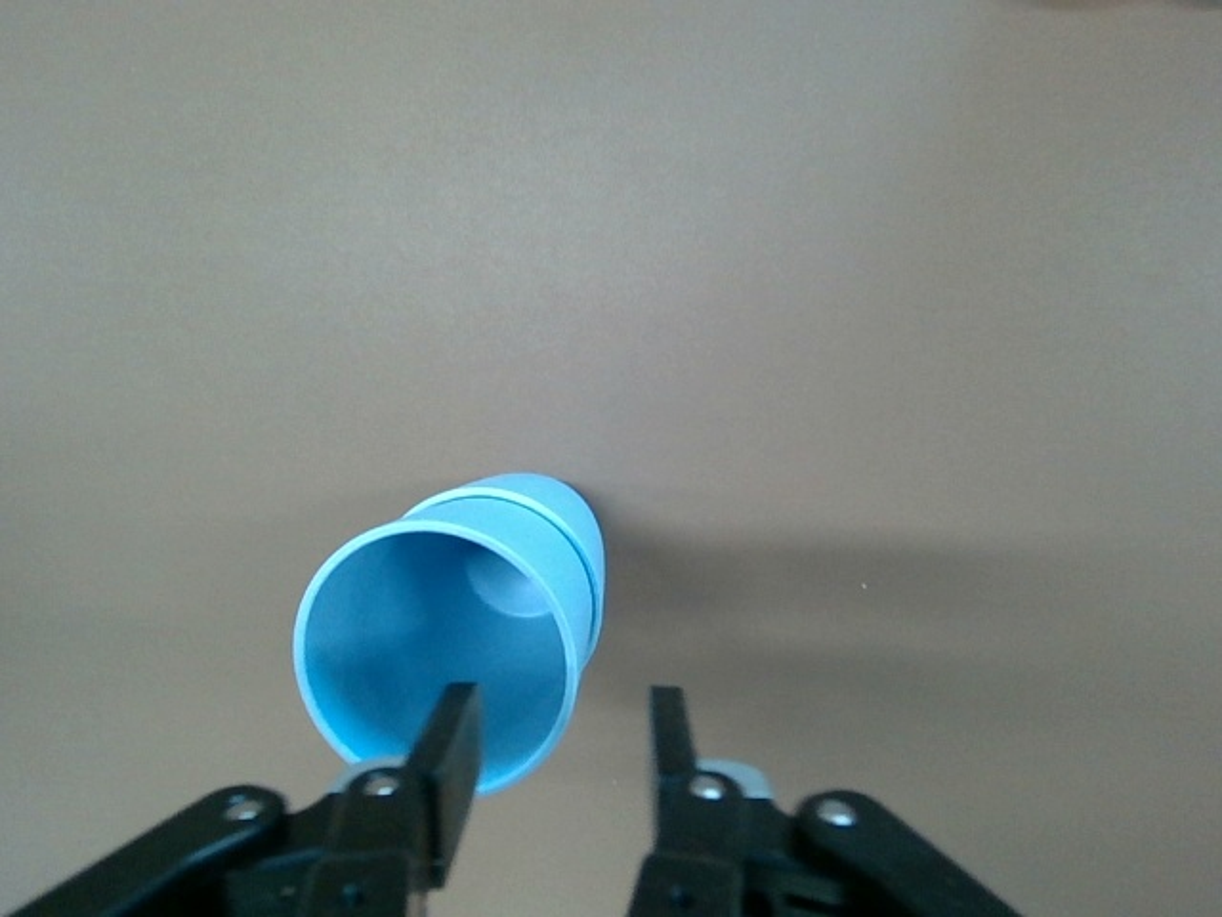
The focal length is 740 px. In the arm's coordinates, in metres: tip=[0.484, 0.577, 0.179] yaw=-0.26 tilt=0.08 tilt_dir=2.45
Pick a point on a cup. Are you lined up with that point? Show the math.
Cup: at (478, 587)
Going straight down, the gripper lands at: (584, 671)
Error right in the image ≈ -0.059 m
Error up in the image ≈ -0.006 m (as if seen from straight overhead; perspective puts the point's pixel above the landing spot)
Image right, in the arm's axes = (cos(yaw), sin(yaw)) = (cos(-0.26), sin(-0.26)) = (0.966, -0.257)
Image up, in the arm's axes = (-sin(yaw), cos(yaw)) = (0.257, 0.966)
Move = error right × image right + error up × image up = -0.059 × (0.966, -0.257) + (-0.006) × (0.257, 0.966) = (-0.059, 0.009) m
Target = tip + move = (0.484, 0.577) + (-0.059, 0.009) = (0.425, 0.586) m
Distance to move = √((-0.059)² + 0.009²) = 0.060 m
Lined up (within 0.02 m)? 0.060 ≥ 0.02, so no
